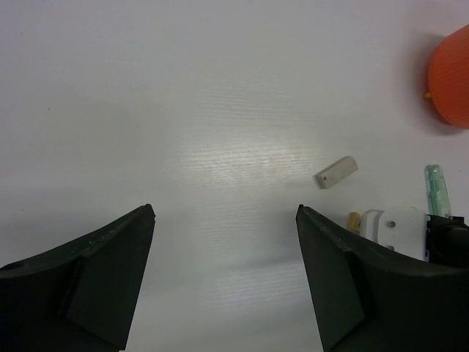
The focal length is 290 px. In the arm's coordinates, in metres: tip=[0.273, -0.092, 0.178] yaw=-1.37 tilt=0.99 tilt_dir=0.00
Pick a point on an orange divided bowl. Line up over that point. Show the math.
Orange divided bowl: pixel (448, 70)
Going straight down, the gripper lands at: (183, 207)
Error right in the image ~ 0.334 m
Error up in the image ~ 0.174 m
Image right, in the arm's axes = (cos(yaw), sin(yaw)) = (cos(-1.37), sin(-1.37)) = (0.199, -0.980)
Image up, in the arm's axes = (-sin(yaw), cos(yaw)) = (0.980, 0.199)
Move = error right * image right + error up * image up = 0.334 * (0.199, -0.980) + 0.174 * (0.980, 0.199) = (0.237, -0.293) m
Target = tip + move = (0.273, -0.092) + (0.237, -0.293) = (0.510, -0.385) m
Length of the move = sqrt(0.237**2 + (-0.293)**2) = 0.377 m
Lined up to begin with (within 0.02 m)? 0.377 >= 0.02, so no
